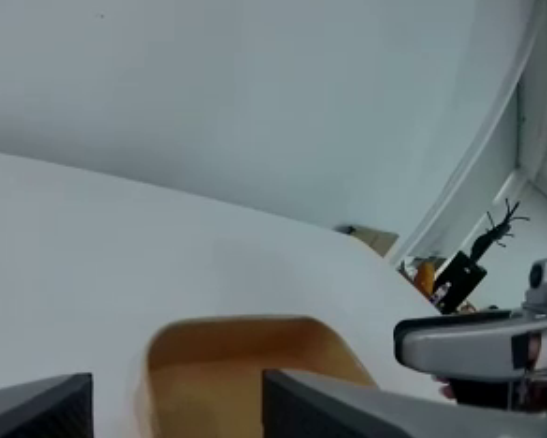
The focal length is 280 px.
The camera sees pixel (75, 347) at a depth of fourteen centimetres.
Looking through the camera, pixel (109, 322) is about eighteen centimetres away.
Pixel (216, 64) is farther from the camera than pixel (59, 115) by twelve centimetres.
Between pixel (6, 6) and pixel (371, 32), the one lying at greater depth is pixel (371, 32).
The distance from the camera to pixel (208, 244) comes out to thirty-five centimetres.
The distance of pixel (216, 64) from pixel (59, 115) is about twenty-six centimetres.
The segment joining pixel (208, 244) and pixel (75, 347) has a length of twenty-two centimetres.
